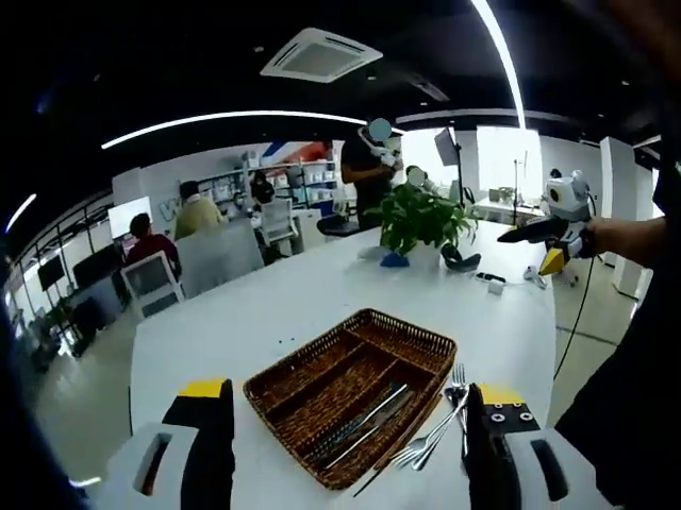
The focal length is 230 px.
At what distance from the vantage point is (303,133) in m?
4.769

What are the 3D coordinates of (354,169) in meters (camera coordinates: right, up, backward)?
(0.010, 0.763, -1.479)

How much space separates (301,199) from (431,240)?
365.6 centimetres

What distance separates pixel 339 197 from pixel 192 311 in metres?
5.216

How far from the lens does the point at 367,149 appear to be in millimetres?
1388

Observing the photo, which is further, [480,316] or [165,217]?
[165,217]

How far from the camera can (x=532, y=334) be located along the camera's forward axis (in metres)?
0.428

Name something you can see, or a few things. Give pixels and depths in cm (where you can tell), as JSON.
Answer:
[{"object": "potted green plant", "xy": [420, 218], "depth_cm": 71.3}, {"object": "black cable", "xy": [577, 320]}, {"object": "brown wicker cutlery basket", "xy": [319, 374]}]

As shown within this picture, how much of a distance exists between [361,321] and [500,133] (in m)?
5.610

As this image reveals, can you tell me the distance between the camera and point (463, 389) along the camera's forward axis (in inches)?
13.46

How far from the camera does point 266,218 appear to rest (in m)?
2.724

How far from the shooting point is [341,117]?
12.739 feet

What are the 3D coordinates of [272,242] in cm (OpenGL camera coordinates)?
(-109.8, 45.2, -290.3)

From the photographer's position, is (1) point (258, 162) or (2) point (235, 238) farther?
(1) point (258, 162)

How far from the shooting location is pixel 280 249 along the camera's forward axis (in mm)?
3595

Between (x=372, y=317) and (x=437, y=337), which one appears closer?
(x=437, y=337)

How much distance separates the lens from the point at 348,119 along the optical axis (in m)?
4.043

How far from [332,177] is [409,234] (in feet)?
18.255
